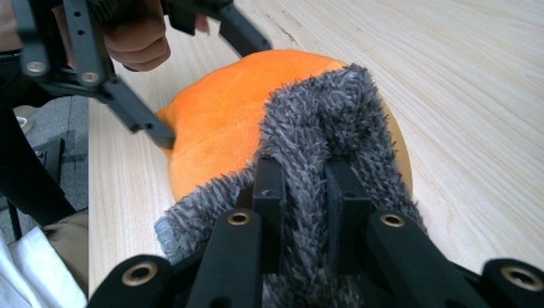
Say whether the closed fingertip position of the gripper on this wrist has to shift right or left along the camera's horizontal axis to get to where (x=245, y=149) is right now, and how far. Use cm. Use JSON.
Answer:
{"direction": "left", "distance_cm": 1.8}

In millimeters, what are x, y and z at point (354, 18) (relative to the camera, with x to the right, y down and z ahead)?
(112, -183, 374)

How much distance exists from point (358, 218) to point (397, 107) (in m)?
0.228

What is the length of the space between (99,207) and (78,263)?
0.101 metres

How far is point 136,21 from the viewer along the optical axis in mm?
165

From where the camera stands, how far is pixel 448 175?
0.213m

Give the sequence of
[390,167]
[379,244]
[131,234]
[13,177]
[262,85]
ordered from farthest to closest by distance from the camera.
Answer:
1. [13,177]
2. [131,234]
3. [262,85]
4. [390,167]
5. [379,244]

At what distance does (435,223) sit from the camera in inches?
7.52

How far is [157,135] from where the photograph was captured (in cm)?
13.6

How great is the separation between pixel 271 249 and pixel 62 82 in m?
0.127

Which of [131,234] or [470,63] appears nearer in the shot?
[131,234]

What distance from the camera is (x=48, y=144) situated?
129.3 centimetres

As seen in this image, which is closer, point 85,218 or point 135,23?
point 135,23

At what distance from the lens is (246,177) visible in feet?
0.296

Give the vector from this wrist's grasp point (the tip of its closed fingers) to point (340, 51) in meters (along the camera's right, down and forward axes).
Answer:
(0.073, -0.128, 0.218)

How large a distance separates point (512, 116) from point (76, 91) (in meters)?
0.319

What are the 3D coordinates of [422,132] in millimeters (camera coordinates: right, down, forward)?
(131, -18, 241)

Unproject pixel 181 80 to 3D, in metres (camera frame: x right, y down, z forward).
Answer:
(-0.110, -0.090, 0.339)

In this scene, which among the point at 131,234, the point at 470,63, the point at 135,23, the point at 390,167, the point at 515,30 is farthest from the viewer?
the point at 515,30

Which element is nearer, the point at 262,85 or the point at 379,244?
the point at 379,244

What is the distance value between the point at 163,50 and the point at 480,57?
31.3cm

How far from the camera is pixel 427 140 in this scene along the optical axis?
0.771 ft

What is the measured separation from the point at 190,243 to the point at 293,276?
3.1cm

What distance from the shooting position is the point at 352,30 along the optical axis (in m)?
0.358

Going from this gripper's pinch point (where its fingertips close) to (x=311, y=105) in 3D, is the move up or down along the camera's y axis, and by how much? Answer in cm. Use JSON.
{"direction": "up", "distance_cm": 2.0}

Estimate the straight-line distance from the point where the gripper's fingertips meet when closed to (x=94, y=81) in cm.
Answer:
10.0

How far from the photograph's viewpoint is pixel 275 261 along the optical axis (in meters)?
0.069
